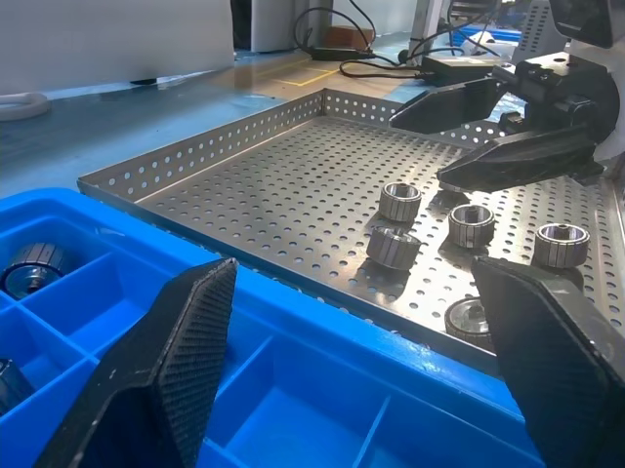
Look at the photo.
1. Please determine how far apart the point at x=35, y=299 and the point at x=167, y=302 are. (in cm) No need to be exact.
16 cm
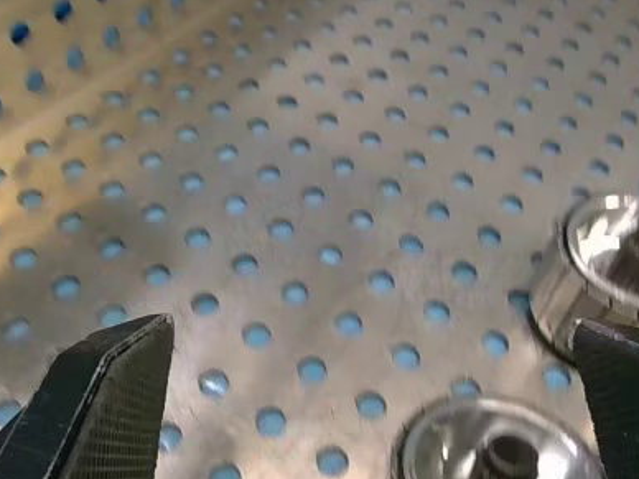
2. Please determine how far apart the point at x=221, y=78 and the point at x=363, y=417 are. (in cm) No need to be exact.
13 cm
